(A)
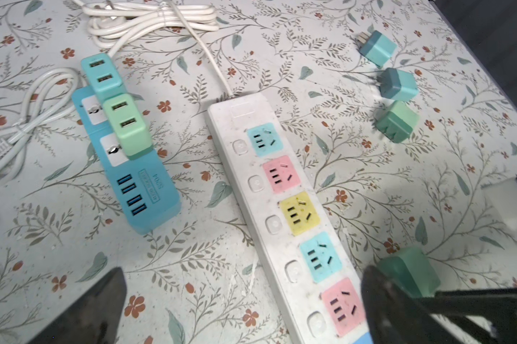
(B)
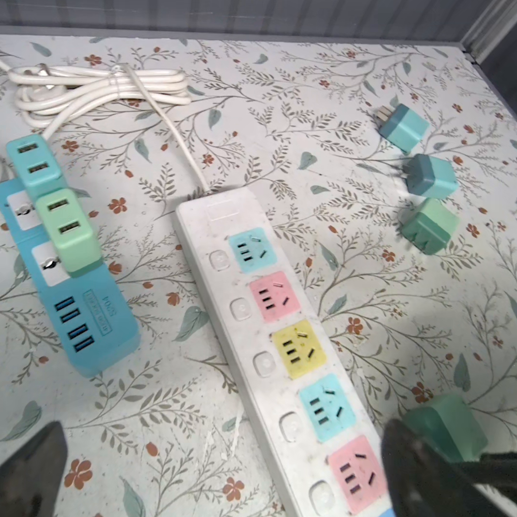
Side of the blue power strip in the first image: left.
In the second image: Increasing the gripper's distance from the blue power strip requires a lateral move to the right.
